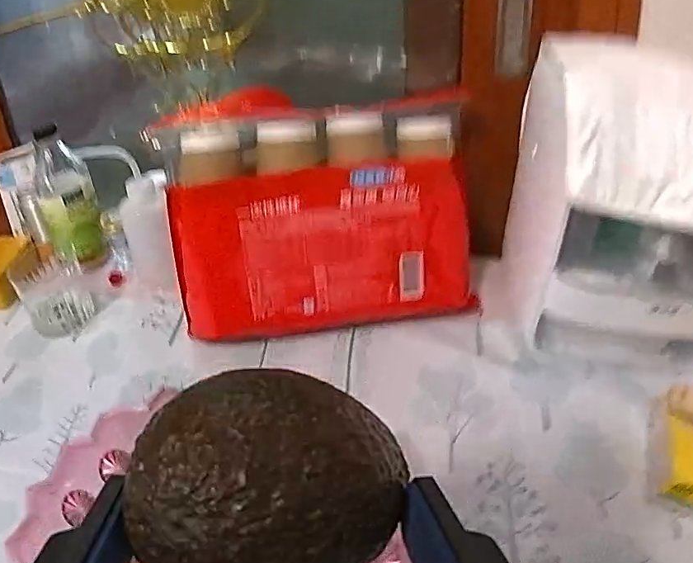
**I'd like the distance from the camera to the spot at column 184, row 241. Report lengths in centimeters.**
43.7

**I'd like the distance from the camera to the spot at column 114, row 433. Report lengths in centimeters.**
33.0

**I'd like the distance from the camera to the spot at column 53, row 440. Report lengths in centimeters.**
38.6

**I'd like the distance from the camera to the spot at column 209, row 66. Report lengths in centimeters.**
53.3

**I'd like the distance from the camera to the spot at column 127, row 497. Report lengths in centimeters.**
8.8

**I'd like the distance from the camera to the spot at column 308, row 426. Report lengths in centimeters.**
9.8

